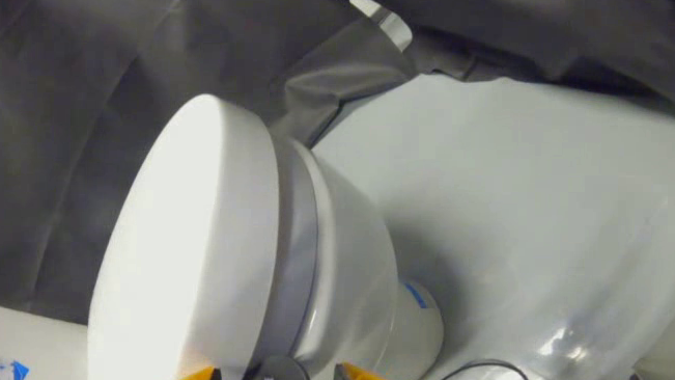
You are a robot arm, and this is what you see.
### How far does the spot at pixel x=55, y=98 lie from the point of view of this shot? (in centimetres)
About 63.8 centimetres.

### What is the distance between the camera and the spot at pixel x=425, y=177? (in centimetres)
About 70.0 centimetres.

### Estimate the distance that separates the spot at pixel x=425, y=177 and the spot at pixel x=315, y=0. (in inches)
About 25.1 inches.

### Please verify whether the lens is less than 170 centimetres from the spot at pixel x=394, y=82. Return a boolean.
True

